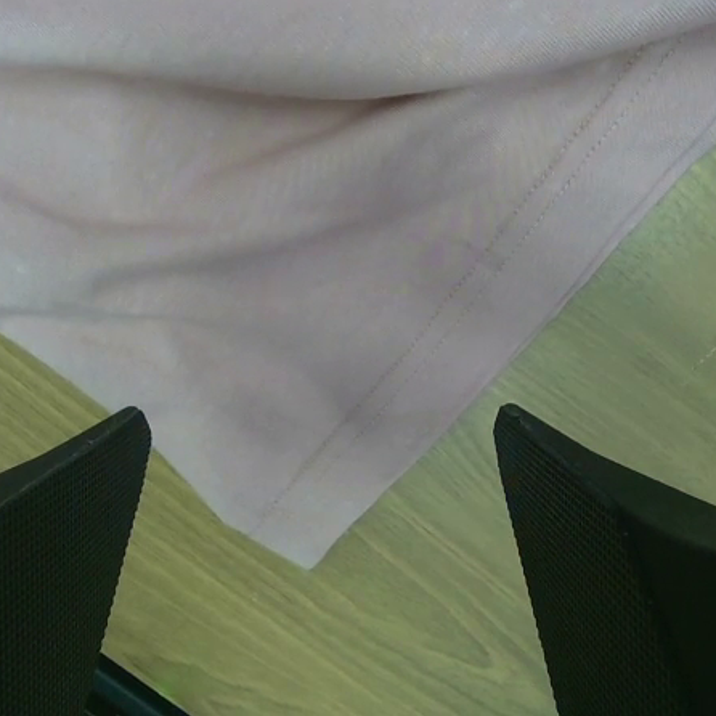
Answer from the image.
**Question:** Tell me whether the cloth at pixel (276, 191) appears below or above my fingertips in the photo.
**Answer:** In the photo, the cloth at pixel (276, 191) is above the fingertips.

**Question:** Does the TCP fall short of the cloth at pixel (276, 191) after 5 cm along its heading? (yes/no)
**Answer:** yes

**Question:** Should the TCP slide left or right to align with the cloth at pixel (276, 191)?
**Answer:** Should be left.

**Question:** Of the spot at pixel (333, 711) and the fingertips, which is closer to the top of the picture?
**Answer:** The fingertips are nearer the top of the picture than the spot at pixel (333, 711).

